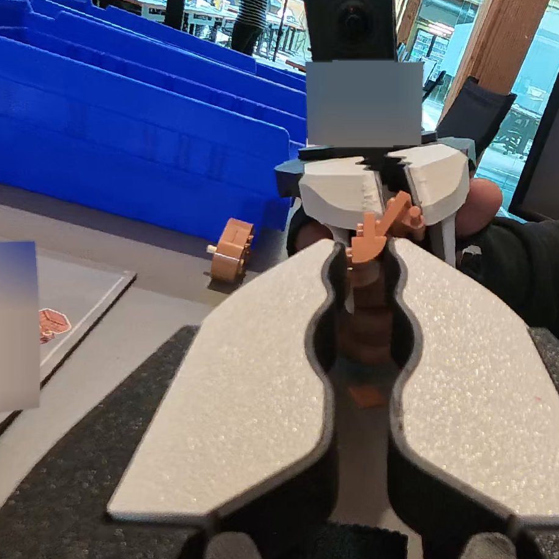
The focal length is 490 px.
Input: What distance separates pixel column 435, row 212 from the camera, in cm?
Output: The distance between the lens and pixel column 435, row 212 is 15 cm.
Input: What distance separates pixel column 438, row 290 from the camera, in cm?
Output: The distance between the lens and pixel column 438, row 290 is 10 cm.
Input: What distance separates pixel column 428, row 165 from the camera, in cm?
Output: The distance between the lens and pixel column 428, row 165 is 16 cm.
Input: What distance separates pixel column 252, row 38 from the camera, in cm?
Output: The distance between the lens and pixel column 252, row 38 is 334 cm.
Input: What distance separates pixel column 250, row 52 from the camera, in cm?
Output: The distance between the lens and pixel column 250, row 52 is 330 cm.
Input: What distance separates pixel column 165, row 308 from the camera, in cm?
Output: The distance between the lens and pixel column 165, row 308 is 31 cm.
